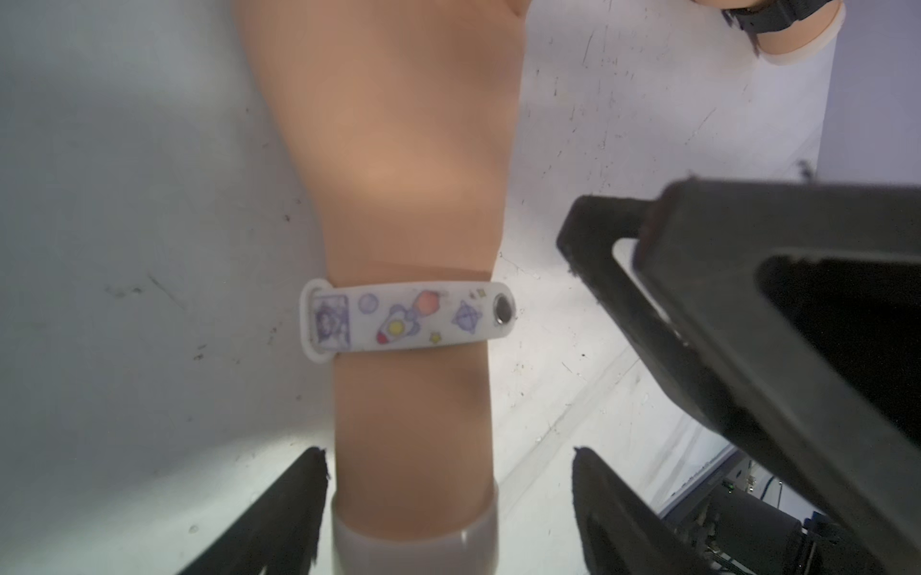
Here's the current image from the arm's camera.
From the hand camera, give the black watch's vertical offset from the gripper centerline. Give it in cm.
=> up: 13.9
Before grasping the black watch, should you move the gripper right?
=> yes
How far ahead of your fingertips is the black watch, counting only the way the gripper faces? Give it in cm.
=> 22.0
